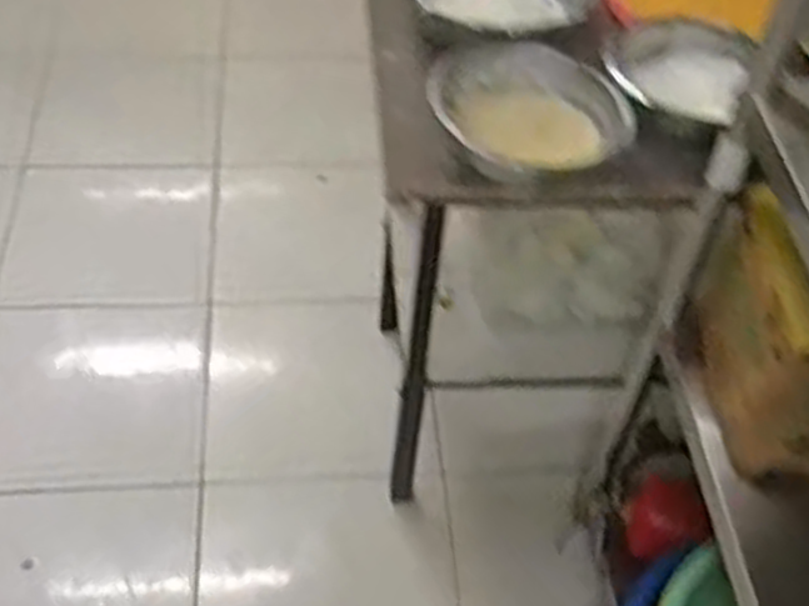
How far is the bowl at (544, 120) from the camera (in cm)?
112.0
